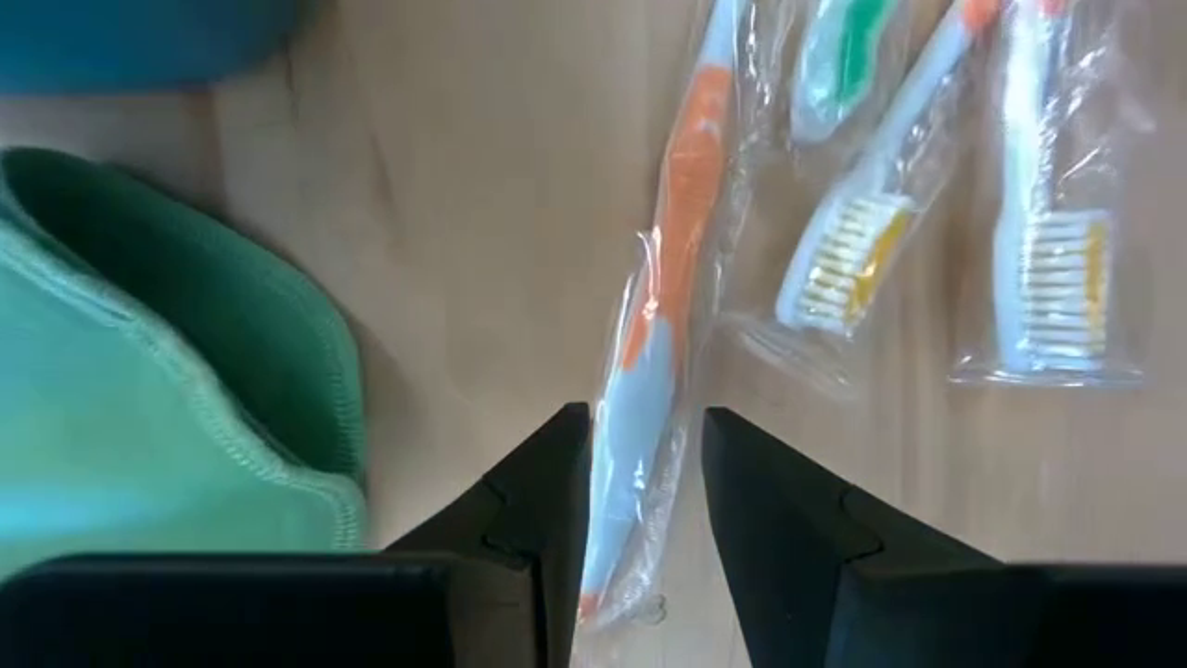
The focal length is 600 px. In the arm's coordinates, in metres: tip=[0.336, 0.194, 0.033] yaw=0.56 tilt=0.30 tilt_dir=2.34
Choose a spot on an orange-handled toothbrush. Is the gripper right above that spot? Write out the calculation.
Orange-handled toothbrush: pixel (666, 279)
Where the gripper would land: (650, 424)
Gap right in the image ≈ 0.004 m
Gap up in the image ≈ 0.031 m
Image right, in the arm's axes = (cos(yaw), sin(yaw)) = (cos(0.56), sin(0.56)) = (0.847, 0.531)
Image up, in the arm's axes = (-sin(yaw), cos(yaw)) = (-0.531, 0.847)
Move = gap right × image right + gap up × image up = 0.004 × (0.847, 0.531) + 0.031 × (-0.531, 0.847) = (-0.013, 0.028) m
Target = tip + move = (0.336, 0.194) + (-0.013, 0.028) = (0.323, 0.222) m
Length of the move = √((-0.013)² + 0.028²) = 0.031 m
Lined up (within 0.02 m)? 0.031 ≥ 0.02, so no
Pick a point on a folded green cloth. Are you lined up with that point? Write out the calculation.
Folded green cloth: pixel (158, 362)
Where the gripper would land: (650, 424)
Gap right in the image ≈ -0.088 m
Gap up in the image ≈ 0.015 m
Image right, in the arm's axes = (cos(yaw), sin(yaw)) = (cos(0.56), sin(0.56)) = (0.847, 0.531)
Image up, in the arm's axes = (-sin(yaw), cos(yaw)) = (-0.531, 0.847)
Move = gap right × image right + gap up × image up = -0.088 × (0.847, 0.531) + 0.015 × (-0.531, 0.847) = (-0.083, -0.034) m
Target = tip + move = (0.336, 0.194) + (-0.083, -0.034) = (0.253, 0.160) m
Length of the move = √((-0.083)² + (-0.034)²) = 0.090 m
Lined up (within 0.02 m)? 0.090 ≥ 0.02, so no
